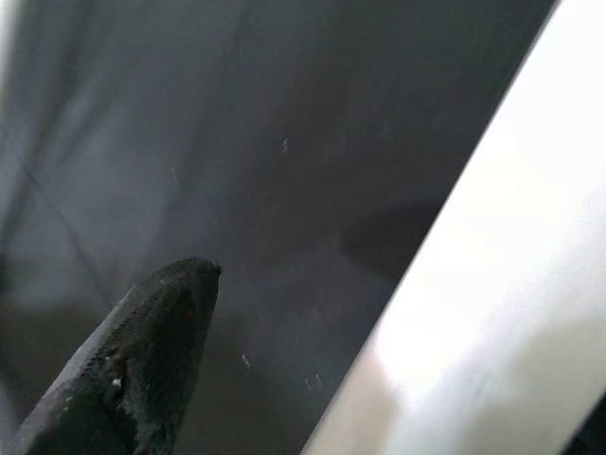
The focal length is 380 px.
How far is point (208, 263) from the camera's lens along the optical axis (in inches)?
3.92

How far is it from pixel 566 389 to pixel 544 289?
0.02m

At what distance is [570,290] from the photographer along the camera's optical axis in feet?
0.23

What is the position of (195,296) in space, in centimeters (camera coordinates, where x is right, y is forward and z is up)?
(-2.3, 8.3, -1.5)

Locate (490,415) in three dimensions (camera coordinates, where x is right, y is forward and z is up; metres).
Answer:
(0.038, 0.078, -0.038)

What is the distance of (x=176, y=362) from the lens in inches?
2.89

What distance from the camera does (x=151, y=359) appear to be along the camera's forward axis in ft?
0.21

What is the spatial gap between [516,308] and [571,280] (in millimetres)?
11

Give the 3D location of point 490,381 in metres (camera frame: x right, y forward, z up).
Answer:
(0.038, 0.079, -0.032)

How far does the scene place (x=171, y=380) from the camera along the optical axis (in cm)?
7.1

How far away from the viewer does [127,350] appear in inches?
2.46

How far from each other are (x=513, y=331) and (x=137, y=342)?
70mm

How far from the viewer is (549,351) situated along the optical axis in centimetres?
7.2

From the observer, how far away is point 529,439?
73mm

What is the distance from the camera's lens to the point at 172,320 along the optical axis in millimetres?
73

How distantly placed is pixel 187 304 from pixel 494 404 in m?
0.07

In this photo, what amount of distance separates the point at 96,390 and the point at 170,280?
2.6 cm
